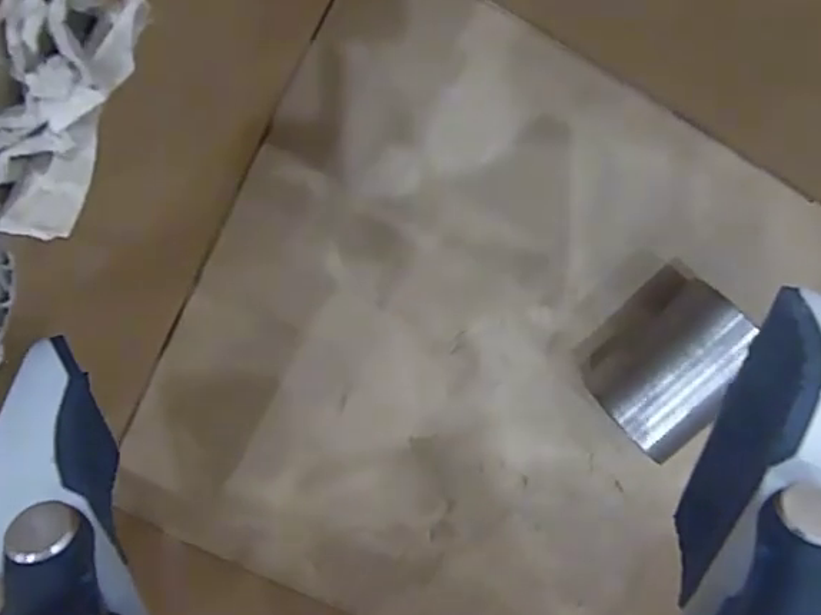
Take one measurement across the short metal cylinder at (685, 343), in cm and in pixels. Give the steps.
Real size ≈ 5.3 cm
Edge pixels: (611, 418), (729, 300)
Size in pixels = √((729 - 611)² + (418 - 300)²) = 167 px
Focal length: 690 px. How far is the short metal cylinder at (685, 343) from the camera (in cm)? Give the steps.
Distance = focal length × real size / size in pixels = 690 × 5.3 / 167 = 21.9 cm
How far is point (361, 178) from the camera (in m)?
0.239
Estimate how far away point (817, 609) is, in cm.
6.6
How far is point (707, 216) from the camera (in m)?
0.245
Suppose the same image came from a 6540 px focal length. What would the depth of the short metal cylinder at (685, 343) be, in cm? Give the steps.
Distance = focal length × real size / size in pixels = 6540 × 5.3 / 167 = 207.6 cm
